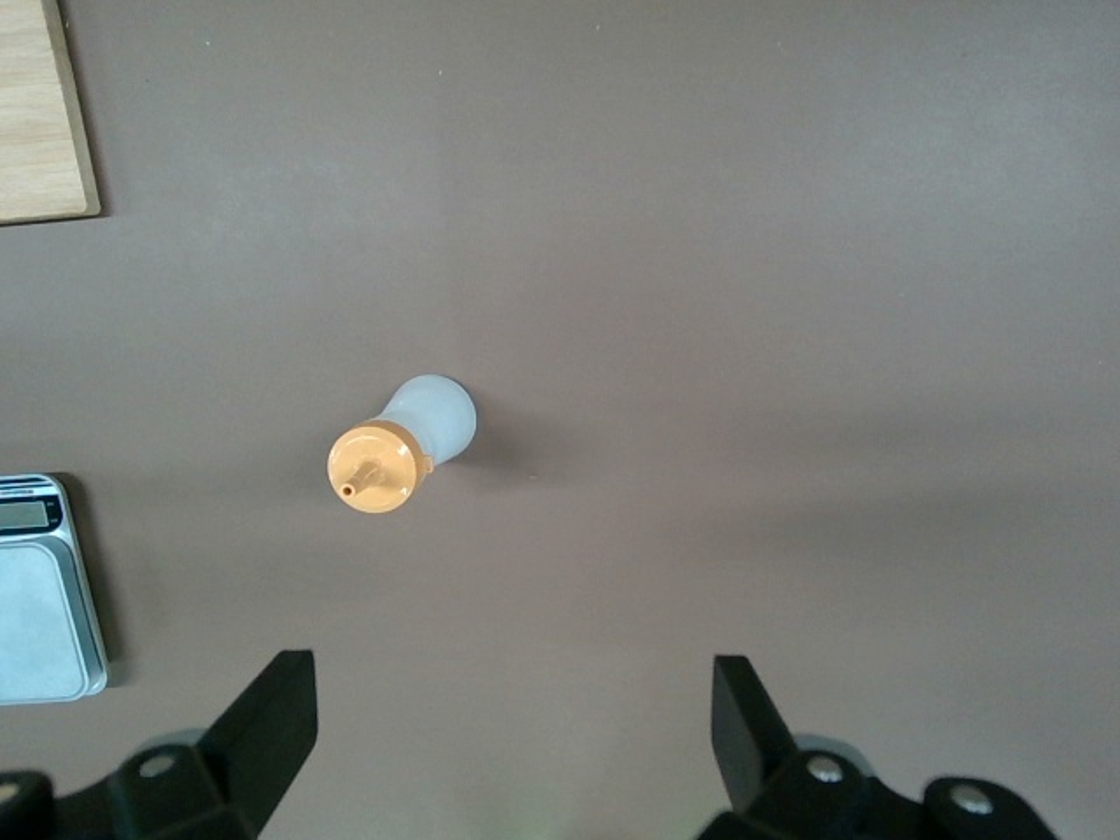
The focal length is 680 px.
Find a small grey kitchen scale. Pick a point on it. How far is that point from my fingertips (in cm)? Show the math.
Where the fingertips would meet: pixel (519, 669), depth: about 16.4 cm
Small grey kitchen scale: pixel (53, 651), depth: about 56.8 cm
Forward = object depth - fingertip depth = 56.8 - 16.4 = 40.4 cm
Right of the fingertips: about -42.2 cm
Down from the fingertips: about 13.4 cm
Total distance = sqrt(forward^2 + right^2 + down^2) = sqrt(40.4^2 + (-42.2)^2 + 13.4^2) = 59.9 cm
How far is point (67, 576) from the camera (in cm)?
56.0
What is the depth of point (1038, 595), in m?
0.558
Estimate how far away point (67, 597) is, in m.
0.560
